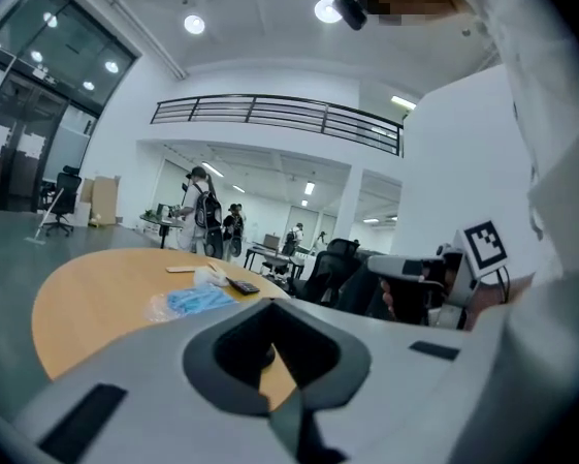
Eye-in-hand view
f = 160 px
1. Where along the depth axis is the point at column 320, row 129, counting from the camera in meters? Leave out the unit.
2.44
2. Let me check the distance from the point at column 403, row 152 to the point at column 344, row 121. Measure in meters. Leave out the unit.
1.23
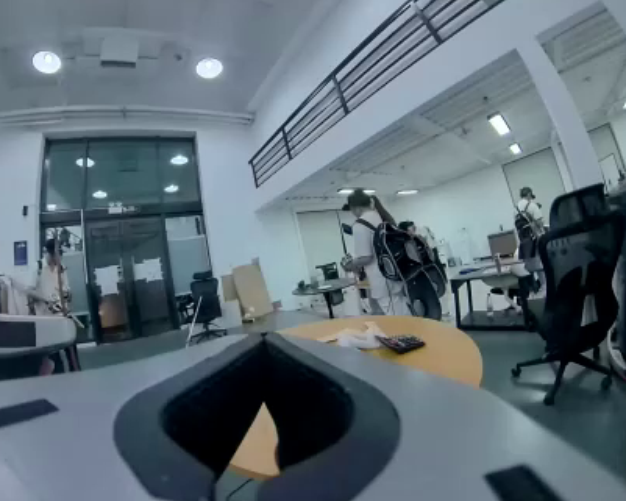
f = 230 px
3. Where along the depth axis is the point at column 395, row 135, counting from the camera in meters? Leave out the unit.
2.96
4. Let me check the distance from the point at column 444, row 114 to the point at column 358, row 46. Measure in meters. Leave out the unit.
1.41
